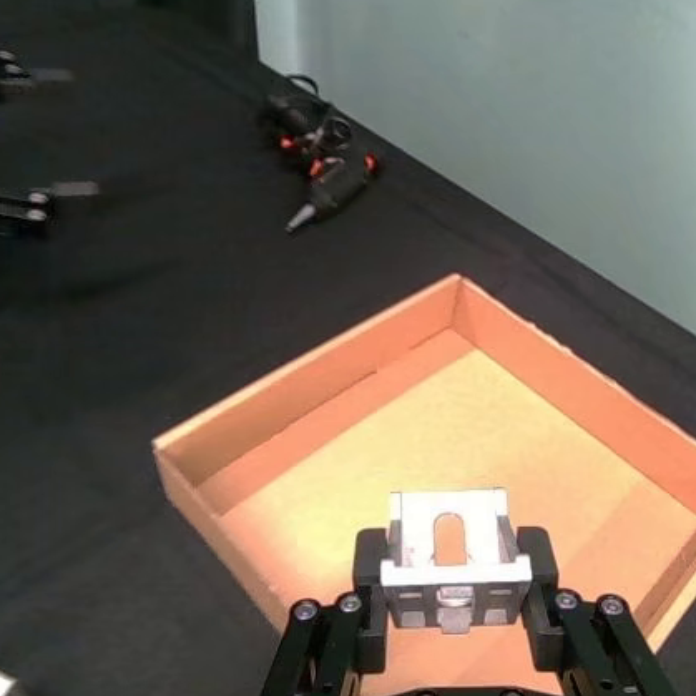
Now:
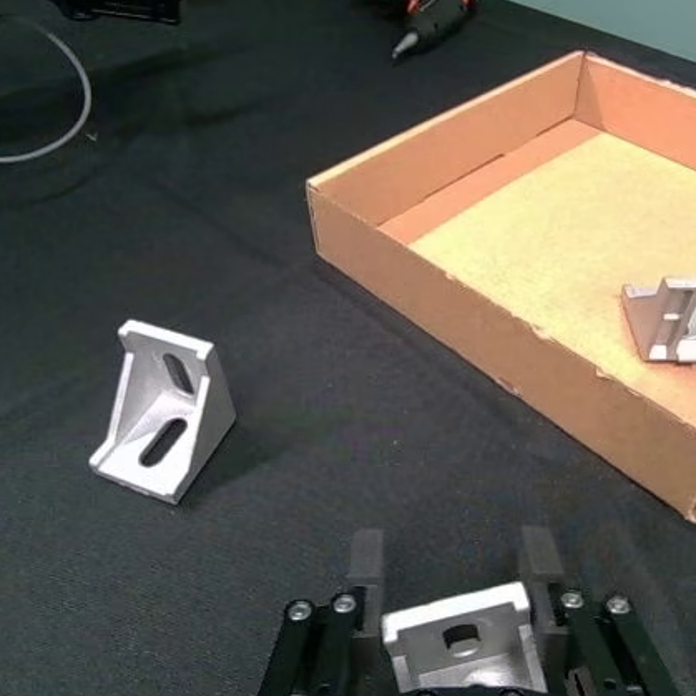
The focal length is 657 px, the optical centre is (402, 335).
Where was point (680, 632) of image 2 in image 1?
out of view
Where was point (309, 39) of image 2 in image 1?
[211, 190]
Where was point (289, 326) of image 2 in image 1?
[119, 592]
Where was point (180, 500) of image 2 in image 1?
out of view
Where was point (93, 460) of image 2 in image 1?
out of view
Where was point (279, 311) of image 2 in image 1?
[112, 570]
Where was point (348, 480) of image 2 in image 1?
out of view
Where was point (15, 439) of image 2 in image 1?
out of view
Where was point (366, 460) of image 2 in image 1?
out of view
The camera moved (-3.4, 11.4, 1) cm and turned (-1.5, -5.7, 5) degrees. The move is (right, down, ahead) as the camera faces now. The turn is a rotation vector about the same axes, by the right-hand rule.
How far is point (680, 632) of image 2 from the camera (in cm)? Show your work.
Same point in image 1: out of view, so can't triangulate
Depth by eye ≈ 18.8 cm
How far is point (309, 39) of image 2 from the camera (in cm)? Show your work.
Same point in image 1: (211, 190)
Lens distortion: small
Without the rotation = (211, 190) rotated by (1.5, 5.7, -5) degrees = (267, 190)
Parallax in y = 190 − 39 = 151 px
Pixels from centre = 190 − 335 = -145 px
Depth = (focal length × move down − pixels from centre × move ahead) / parallax = (657 × 11.4 − (-145) × 1) / 151 = (7489.8 − (-145)) / 151 = 7634.8 / 151 = 50.6 cm
